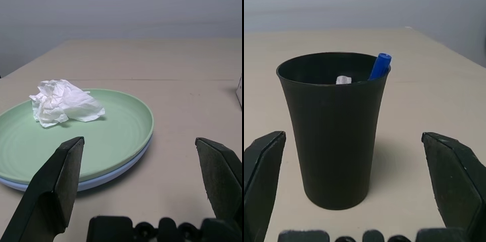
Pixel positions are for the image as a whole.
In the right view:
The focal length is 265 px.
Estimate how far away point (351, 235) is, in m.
0.198
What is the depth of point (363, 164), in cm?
20.9
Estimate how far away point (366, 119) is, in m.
0.188
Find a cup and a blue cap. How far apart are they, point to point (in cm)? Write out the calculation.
Cup: at (334, 129), depth ≈ 18.2 cm
Blue cap: at (380, 64), depth ≈ 18.6 cm
Offset in the image plane ≈ 5.6 cm
Depth offset = 18.6 - 18.2 = 0.4 cm
Total distance = sqrt(offset in the image plane^2 + depth offset^2) = sqrt(5.6^2 + 0.4^2) = 5.6 cm
